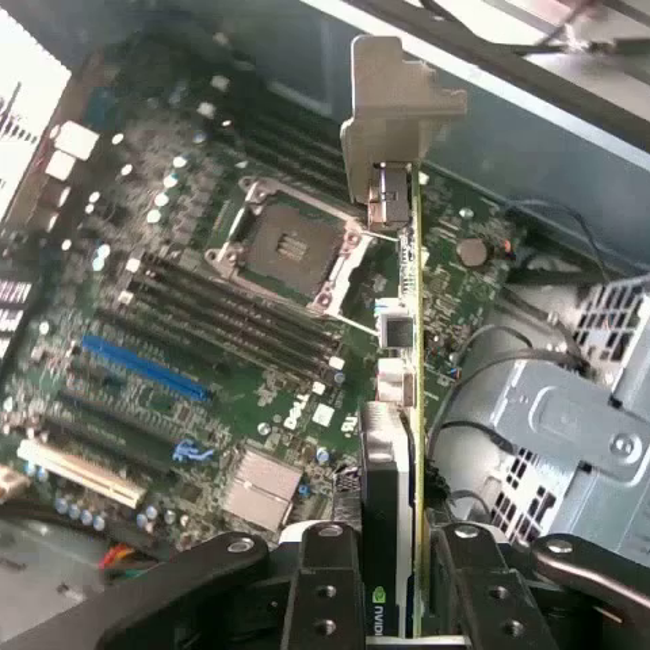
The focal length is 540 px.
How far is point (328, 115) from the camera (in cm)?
36.5
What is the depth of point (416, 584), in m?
0.126
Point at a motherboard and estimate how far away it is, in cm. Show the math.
Pixel: (194, 371)
Endpoints: (157, 537), (290, 100)
Size in the image = sqrt((290 - 157)^2 + (537 - 100)^2) = 457 px
Physical size: about 31.3 cm
Depth = focal length * physical size / size in the image = 540 * 31.3 / 457 = 37.0 cm
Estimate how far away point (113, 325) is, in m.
0.361
